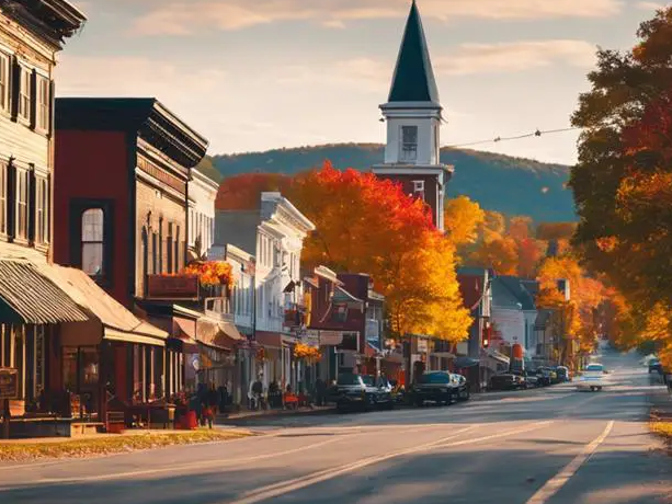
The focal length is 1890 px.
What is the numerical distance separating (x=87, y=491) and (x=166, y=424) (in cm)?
3238

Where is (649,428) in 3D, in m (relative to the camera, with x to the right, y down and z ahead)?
(8.67, 4.90, 52.39)

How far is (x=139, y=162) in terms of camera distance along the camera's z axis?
63.4 m

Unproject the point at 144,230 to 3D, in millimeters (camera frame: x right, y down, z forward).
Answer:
(-6562, -731, 64646)

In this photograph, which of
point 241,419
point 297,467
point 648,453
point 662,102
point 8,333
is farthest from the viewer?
point 241,419

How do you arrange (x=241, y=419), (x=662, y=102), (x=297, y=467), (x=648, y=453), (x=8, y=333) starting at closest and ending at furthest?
(x=297, y=467), (x=648, y=453), (x=8, y=333), (x=662, y=102), (x=241, y=419)

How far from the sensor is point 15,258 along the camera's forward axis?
5001cm

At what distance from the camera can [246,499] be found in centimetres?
2171

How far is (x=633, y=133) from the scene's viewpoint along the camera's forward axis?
5917cm

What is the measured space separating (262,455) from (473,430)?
18.2 meters

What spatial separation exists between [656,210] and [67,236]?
65.0ft

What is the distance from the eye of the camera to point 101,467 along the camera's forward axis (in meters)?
30.4

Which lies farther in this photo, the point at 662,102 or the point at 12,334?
the point at 662,102

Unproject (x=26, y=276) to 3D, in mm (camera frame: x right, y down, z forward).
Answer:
(-7984, 637, 48800)

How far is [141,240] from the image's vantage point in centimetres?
6427

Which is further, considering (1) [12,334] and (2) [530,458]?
(1) [12,334]

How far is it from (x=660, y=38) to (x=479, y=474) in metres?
34.4

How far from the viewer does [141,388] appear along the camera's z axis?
63.8 m

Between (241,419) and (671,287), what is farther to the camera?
(241,419)

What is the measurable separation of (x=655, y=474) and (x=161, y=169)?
4188 cm

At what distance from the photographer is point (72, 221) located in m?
63.3

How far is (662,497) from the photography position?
2273cm

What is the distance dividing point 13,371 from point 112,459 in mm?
11254
